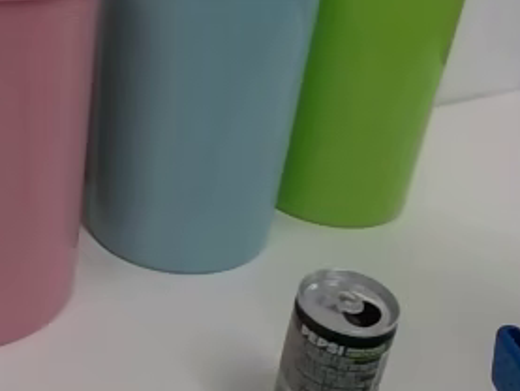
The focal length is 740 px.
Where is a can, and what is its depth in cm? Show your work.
Pixel: (336, 350)
Edge pixels: (282, 360), (375, 389)
Apparent size = √((375 - 282)² + (389 - 360)²) = 97 px
Real size ≈ 4.9 cm
Depth = focal length × real size / apparent size = 740 × 4.9 / 97 = 37.4 cm
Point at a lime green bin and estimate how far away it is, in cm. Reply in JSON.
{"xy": [383, 36], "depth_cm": 56.5}
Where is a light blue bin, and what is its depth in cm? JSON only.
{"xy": [199, 70], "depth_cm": 47.7}
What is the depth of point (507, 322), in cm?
54.7
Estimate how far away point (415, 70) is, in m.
0.59
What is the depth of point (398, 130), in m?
0.61
